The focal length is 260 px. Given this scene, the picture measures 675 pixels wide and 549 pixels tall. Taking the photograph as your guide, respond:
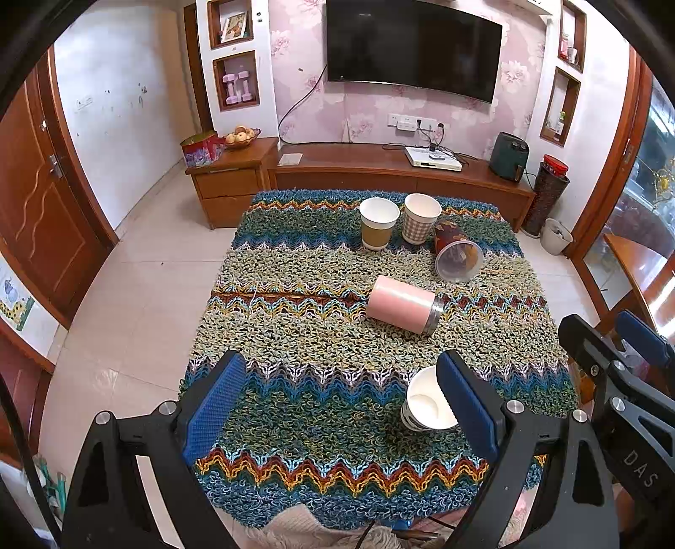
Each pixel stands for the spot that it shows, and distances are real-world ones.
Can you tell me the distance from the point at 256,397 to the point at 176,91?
10.538ft

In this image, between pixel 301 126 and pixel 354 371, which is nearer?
pixel 354 371

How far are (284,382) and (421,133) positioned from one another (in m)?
1.755

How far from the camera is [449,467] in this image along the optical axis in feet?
0.824

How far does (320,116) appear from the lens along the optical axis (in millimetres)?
1457

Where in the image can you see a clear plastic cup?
[457, 255]

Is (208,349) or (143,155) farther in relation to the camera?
(143,155)

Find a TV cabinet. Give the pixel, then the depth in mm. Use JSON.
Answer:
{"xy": [396, 170], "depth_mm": 1349}

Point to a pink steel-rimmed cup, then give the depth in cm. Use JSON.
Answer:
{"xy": [401, 304], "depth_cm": 35.0}

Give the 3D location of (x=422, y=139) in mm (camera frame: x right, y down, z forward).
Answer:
(574, -988, 1529)

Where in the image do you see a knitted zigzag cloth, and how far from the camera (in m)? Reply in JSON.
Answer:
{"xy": [320, 405], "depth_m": 0.316}

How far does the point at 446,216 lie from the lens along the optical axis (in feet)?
1.868

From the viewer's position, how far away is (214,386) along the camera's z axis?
0.277 ft

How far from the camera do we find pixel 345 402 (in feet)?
1.041

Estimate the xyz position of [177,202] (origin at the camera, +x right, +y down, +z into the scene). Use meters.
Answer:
(-1.390, -0.692, 1.844)

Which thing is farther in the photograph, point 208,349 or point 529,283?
point 529,283

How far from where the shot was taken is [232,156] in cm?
126.9

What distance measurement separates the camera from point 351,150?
59.89 inches

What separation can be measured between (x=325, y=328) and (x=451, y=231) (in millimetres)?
280

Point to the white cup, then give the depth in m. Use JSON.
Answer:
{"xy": [424, 400], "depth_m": 0.256}

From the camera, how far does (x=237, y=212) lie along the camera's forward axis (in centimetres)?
147.4

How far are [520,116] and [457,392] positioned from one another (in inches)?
83.02
